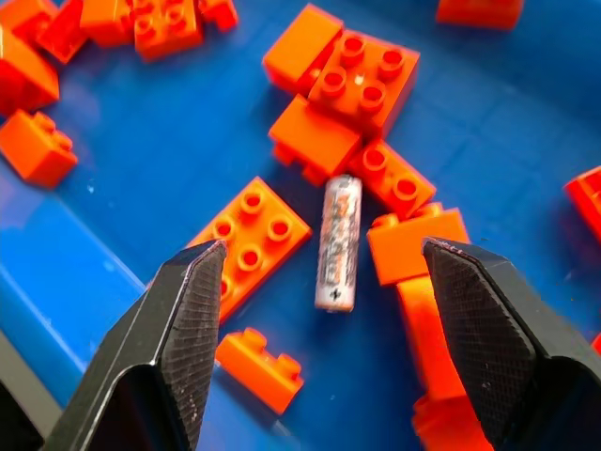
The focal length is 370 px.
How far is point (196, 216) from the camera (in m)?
0.151
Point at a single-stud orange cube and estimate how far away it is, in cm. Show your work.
Location: (261, 230)
Endpoints: (211, 221), (267, 277)
Apparent size = sqrt((267 - 211)^2 + (277 - 221)^2) = 79 px
Actual size ≈ 2.9 cm
Distance from the camera = focal length * actual size / apparent size = 370 * 2.9 / 79 = 13.6 cm
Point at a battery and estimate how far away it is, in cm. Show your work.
Location: (339, 239)
Endpoints: (333, 311), (345, 174)
Apparent size = sqrt((345 - 333)^2 + (311 - 174)^2) = 138 px
Actual size ≈ 4.7 cm
Distance from the camera = focal length * actual size / apparent size = 370 * 4.7 / 138 = 12.6 cm
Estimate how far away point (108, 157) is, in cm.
16.7
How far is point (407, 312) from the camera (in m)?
0.110
